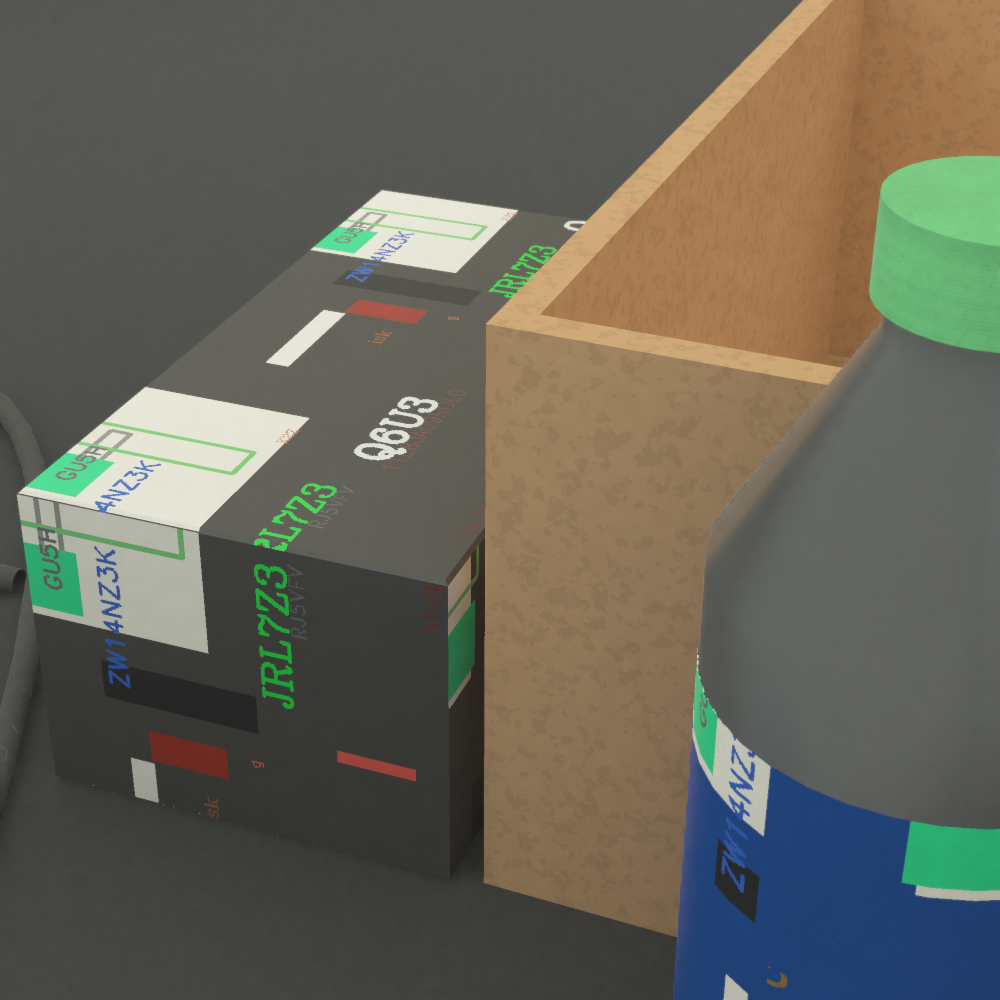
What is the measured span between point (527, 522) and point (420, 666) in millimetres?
39

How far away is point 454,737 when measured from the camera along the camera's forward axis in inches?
14.10

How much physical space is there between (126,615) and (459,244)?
0.147m

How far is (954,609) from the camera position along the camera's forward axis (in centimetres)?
22.5

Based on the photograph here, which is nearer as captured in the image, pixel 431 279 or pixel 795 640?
pixel 795 640

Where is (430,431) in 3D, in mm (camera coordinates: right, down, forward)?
(-14, -14, 387)

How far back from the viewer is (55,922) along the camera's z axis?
0.362 metres

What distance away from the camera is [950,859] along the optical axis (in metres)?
0.235

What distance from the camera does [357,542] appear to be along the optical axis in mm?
349

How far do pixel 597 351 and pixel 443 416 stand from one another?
9.0 cm

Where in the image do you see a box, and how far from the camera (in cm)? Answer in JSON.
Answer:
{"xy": [295, 548], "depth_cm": 34.8}

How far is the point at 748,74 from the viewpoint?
0.428 metres

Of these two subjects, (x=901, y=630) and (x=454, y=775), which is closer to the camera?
(x=901, y=630)

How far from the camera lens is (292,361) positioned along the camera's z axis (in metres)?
0.414

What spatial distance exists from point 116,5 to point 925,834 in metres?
0.757

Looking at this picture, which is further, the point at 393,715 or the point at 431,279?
the point at 431,279

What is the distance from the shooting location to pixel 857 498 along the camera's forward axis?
0.231 m

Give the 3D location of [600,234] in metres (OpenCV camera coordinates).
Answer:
(0.018, -0.048, 0.346)
